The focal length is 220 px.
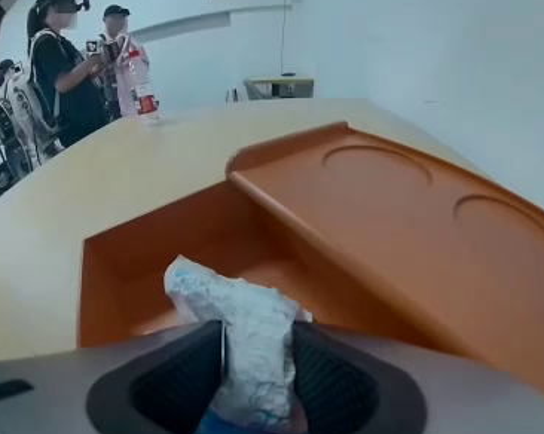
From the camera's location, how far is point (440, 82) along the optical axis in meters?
0.41

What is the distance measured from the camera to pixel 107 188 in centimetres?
30.2

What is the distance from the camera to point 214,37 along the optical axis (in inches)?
83.82

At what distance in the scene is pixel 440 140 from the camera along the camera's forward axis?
445 mm

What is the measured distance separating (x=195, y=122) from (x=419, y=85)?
61.6 cm

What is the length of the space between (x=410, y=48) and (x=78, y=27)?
3723mm

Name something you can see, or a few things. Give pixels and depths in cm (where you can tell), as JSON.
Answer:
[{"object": "box", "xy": [442, 257]}, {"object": "bottle", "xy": [146, 100], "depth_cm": 57.1}, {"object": "wad", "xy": [244, 323]}]

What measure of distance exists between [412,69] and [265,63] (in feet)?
7.74

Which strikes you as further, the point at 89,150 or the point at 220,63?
the point at 220,63

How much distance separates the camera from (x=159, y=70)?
233.6cm

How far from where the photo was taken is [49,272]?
167 millimetres

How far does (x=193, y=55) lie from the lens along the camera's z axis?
88.80 inches

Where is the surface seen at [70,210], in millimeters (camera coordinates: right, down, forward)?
(-293, -8, 256)

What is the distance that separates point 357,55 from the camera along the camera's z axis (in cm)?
83.2

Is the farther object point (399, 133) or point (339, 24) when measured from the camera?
point (339, 24)

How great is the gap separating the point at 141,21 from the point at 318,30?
216.0 cm

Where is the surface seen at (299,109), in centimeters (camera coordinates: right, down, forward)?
(8.9, -33.1, 65.2)

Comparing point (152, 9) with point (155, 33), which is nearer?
point (152, 9)
